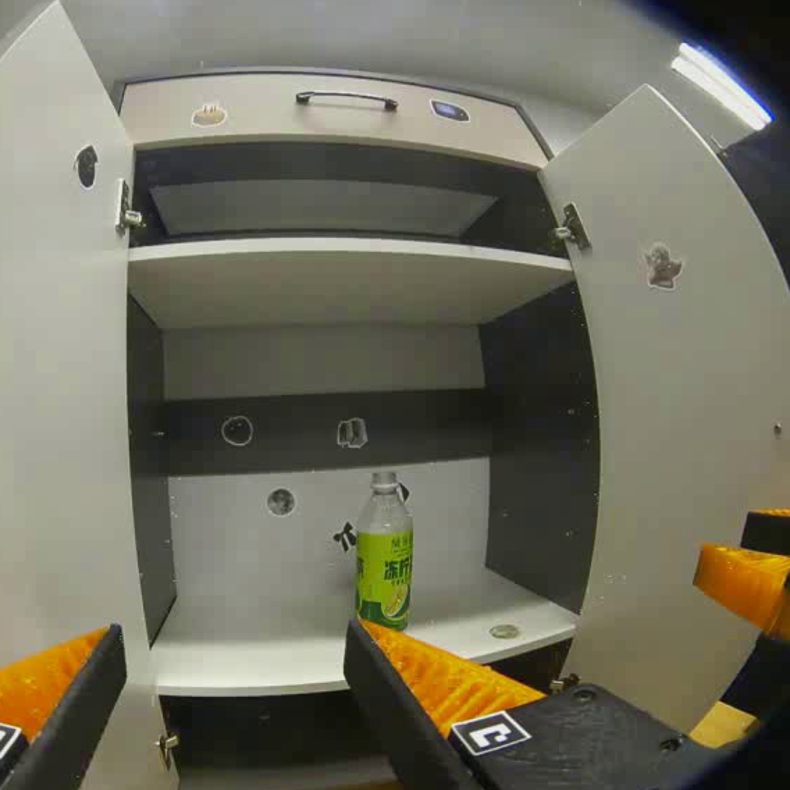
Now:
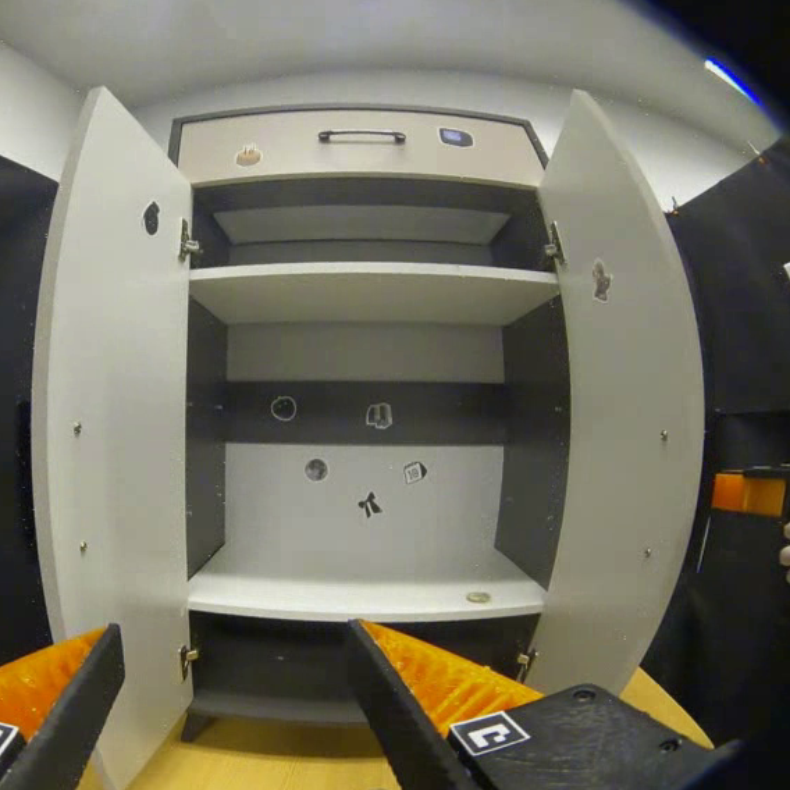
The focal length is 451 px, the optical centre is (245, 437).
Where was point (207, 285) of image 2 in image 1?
[150, 272]
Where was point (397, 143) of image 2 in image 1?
[386, 110]
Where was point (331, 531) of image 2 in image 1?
[305, 575]
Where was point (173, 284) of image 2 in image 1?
[108, 263]
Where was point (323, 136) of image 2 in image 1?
[301, 98]
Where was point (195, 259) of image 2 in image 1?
[136, 235]
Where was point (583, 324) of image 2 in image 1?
[609, 310]
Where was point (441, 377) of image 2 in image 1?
[417, 385]
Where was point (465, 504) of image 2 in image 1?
[454, 527]
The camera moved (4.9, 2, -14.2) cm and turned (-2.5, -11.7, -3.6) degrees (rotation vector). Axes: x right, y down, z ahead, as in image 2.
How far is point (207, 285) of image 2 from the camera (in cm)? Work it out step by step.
Match in image 1: (150, 272)
Lens distortion: too large to triangulate
Estimated depth ≈ 51.6 cm
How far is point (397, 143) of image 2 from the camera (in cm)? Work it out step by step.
Match in image 1: (386, 110)
Lens distortion: too large to triangulate
Estimated depth ≈ 42.1 cm
